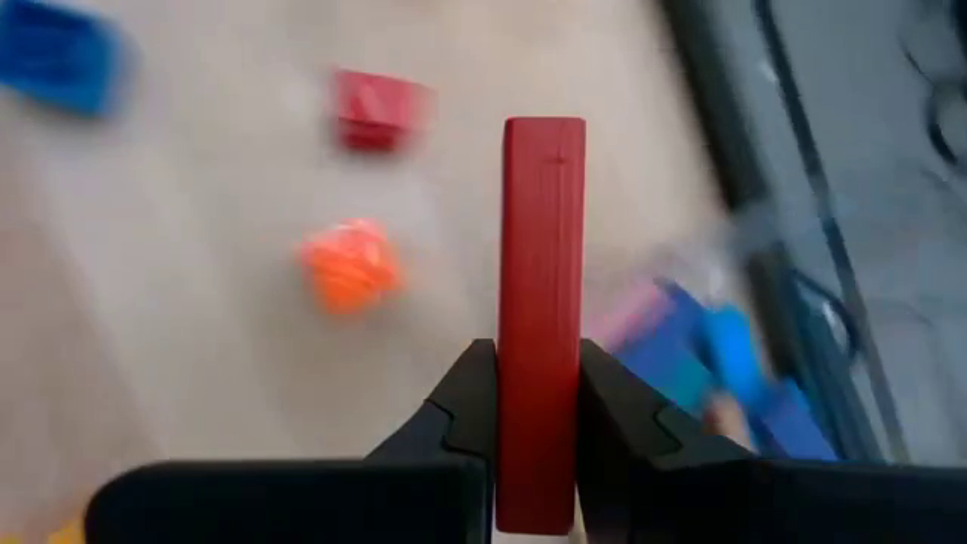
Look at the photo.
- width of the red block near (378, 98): 0.030 meters
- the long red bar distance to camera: 0.083 meters
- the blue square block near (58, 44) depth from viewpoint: 0.168 meters
